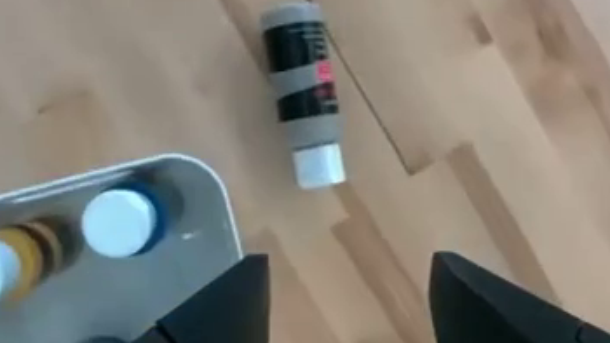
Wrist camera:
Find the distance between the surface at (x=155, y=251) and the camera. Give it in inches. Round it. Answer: 13 in from the camera.
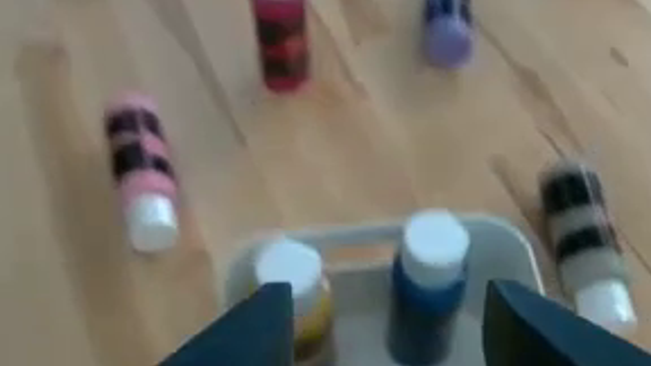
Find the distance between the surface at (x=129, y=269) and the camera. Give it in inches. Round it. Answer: 16 in from the camera.
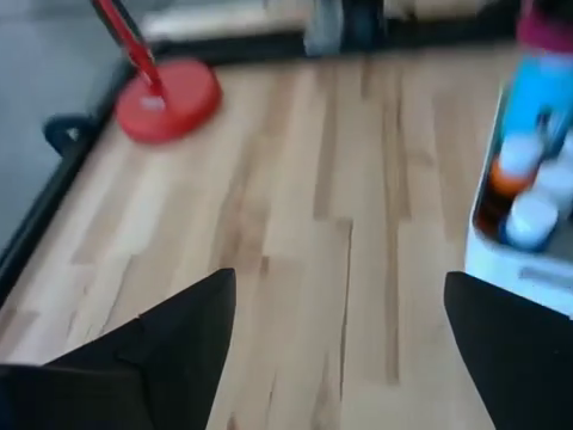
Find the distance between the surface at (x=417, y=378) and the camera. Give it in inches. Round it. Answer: 11 in from the camera.
